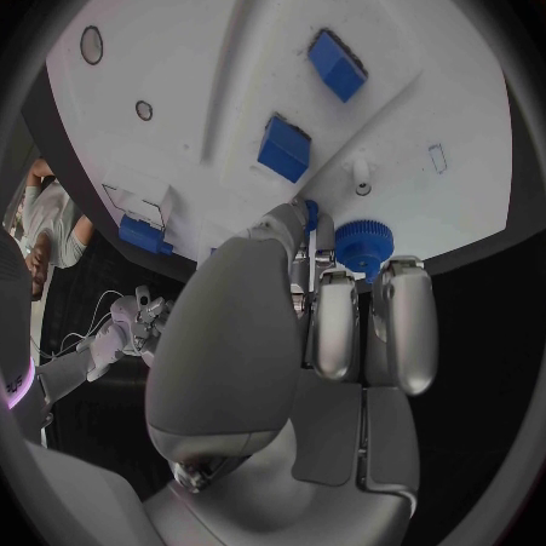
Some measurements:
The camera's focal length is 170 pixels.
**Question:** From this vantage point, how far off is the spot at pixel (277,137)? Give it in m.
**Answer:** 0.060 m.

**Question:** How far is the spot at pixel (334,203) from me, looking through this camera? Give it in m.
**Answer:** 0.113 m.

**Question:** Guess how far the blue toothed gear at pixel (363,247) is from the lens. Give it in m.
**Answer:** 0.123 m.

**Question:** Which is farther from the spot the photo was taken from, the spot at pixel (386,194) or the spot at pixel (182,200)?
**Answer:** The spot at pixel (182,200).

